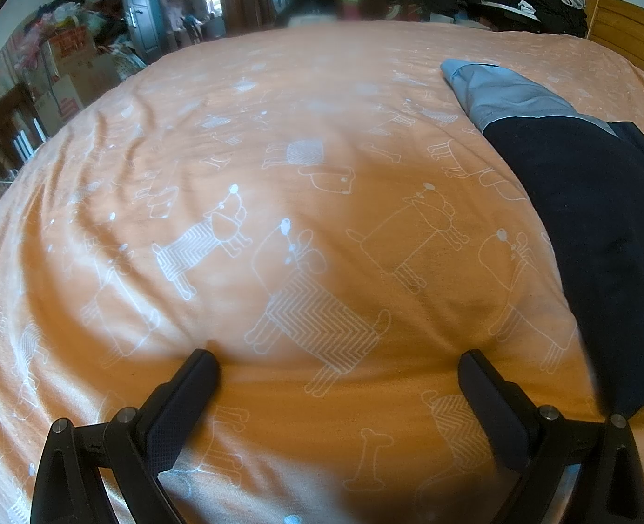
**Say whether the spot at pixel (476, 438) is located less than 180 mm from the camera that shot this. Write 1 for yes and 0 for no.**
1

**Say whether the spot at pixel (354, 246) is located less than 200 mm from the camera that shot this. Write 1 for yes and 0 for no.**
1

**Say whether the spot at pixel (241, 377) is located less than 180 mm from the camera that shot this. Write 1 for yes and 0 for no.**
1

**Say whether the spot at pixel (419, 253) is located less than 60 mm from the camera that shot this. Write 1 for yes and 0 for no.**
0

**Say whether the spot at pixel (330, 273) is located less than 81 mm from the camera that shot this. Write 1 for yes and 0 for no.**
0

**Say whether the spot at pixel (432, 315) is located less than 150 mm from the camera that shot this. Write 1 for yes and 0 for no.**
1

